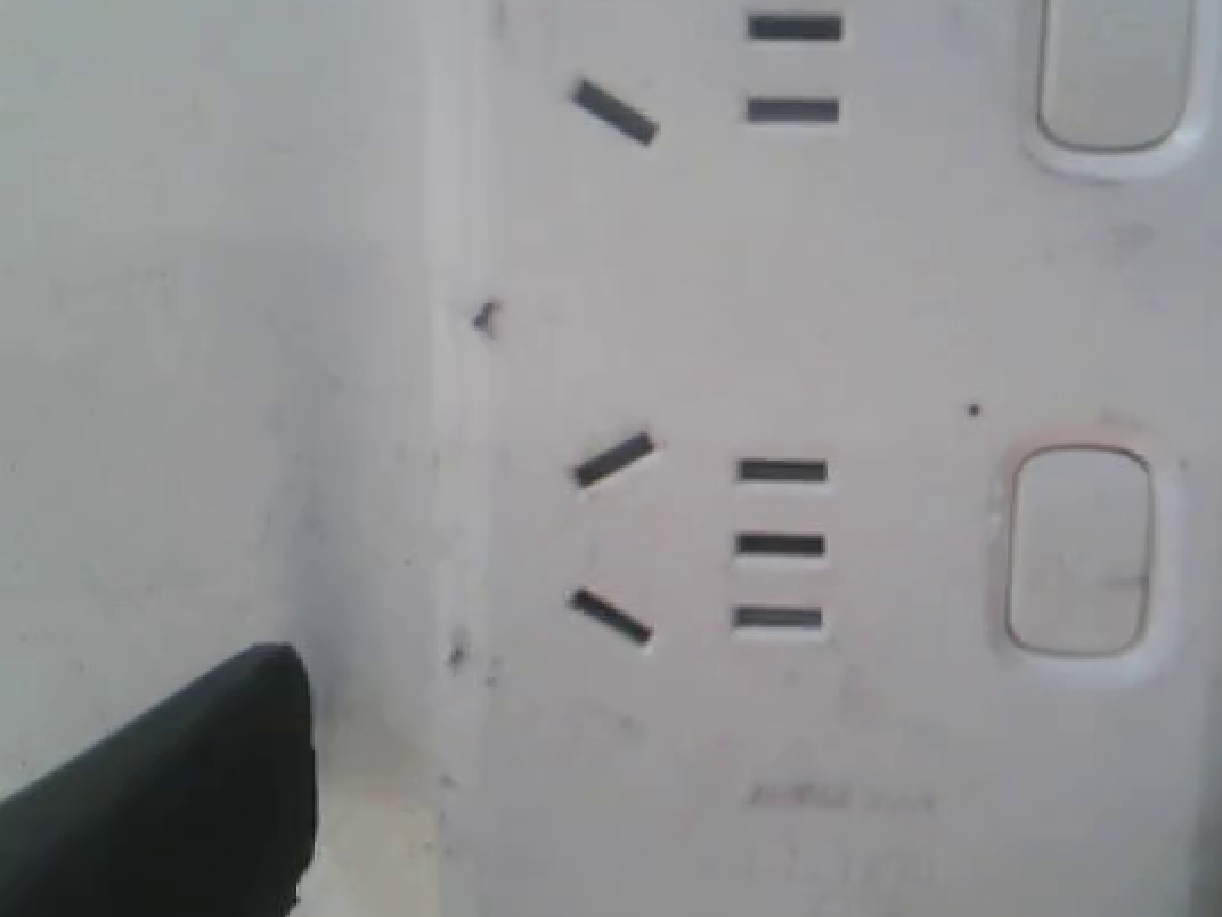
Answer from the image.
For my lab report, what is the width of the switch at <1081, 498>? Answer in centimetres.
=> 1.1 cm
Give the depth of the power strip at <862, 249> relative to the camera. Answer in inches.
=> 3.4 in
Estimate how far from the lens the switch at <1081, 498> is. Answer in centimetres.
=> 8.8 cm
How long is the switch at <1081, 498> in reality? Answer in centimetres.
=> 1.7 cm
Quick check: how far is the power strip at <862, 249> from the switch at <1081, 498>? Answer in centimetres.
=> 2.6 cm
